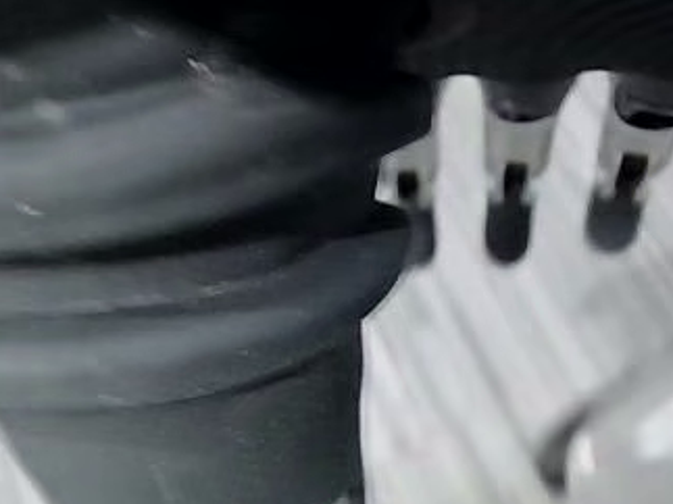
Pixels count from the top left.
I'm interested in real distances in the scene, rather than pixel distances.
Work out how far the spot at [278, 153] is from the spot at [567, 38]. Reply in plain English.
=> The distance separating the spot at [278, 153] and the spot at [567, 38] is roughly 4.0 centimeters.
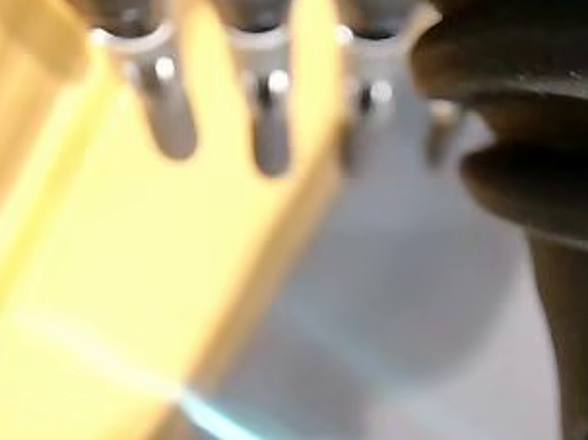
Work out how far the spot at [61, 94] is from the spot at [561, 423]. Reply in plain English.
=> The distance separating the spot at [61, 94] and the spot at [561, 423] is roughly 14.0 centimeters.
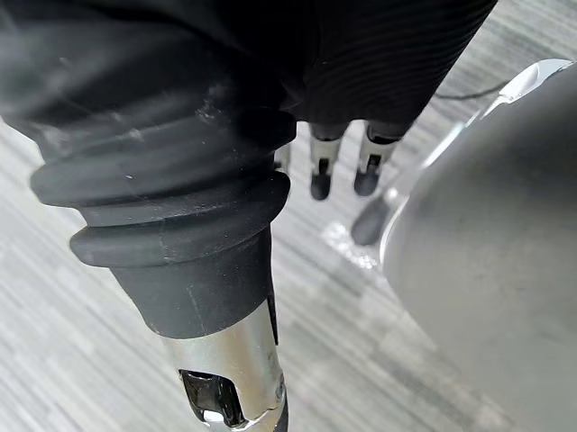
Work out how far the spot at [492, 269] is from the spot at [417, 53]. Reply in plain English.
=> The distance separating the spot at [492, 269] and the spot at [417, 53] is roughly 9.5 centimeters.
